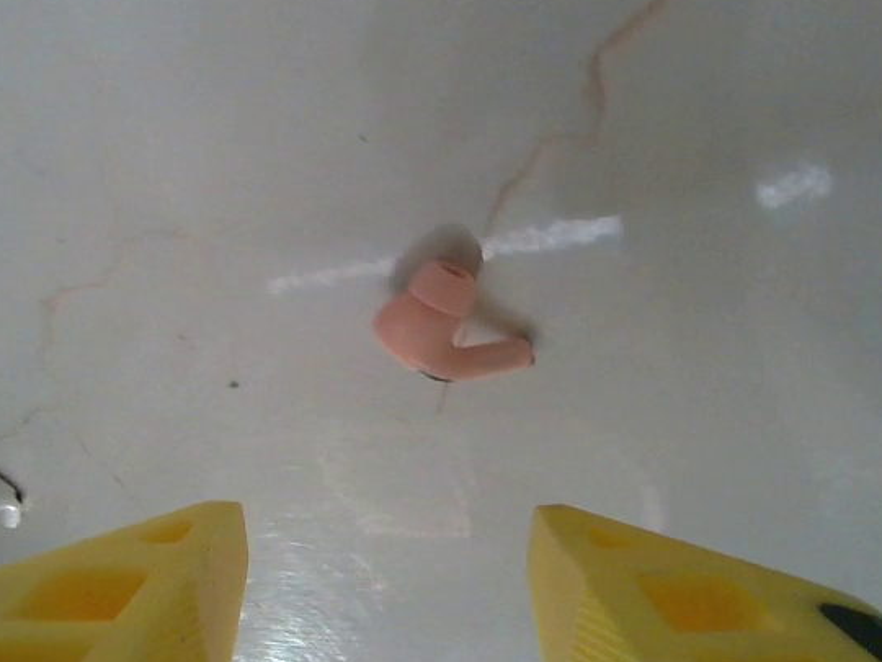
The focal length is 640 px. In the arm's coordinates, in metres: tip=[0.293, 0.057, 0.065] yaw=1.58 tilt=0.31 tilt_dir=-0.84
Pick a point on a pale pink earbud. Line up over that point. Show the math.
Pale pink earbud: pixel (420, 322)
Going straight down, the gripper lands at: (435, 357)
Error right in the image ~ -0.003 m
Error up in the image ~ 0.006 m
Image right, in the arm's axes = (cos(yaw), sin(yaw)) = (cos(1.58), sin(1.58)) = (-0.009, 1.000)
Image up, in the arm's axes = (-sin(yaw), cos(yaw)) = (-1.000, -0.009)
Move = error right * image right + error up * image up = -0.003 * (-0.009, 1.000) + 0.006 * (-1.000, -0.009) = (-0.006, -0.003) m
Goal = tip + move = (0.293, 0.057) + (-0.006, -0.003) = (0.287, 0.054) m
Distance to move = sqrt((-0.006)**2 + (-0.003)**2) = 0.007 m
Lined up to begin with (within 0.02 m)? 0.007 < 0.02, so yes
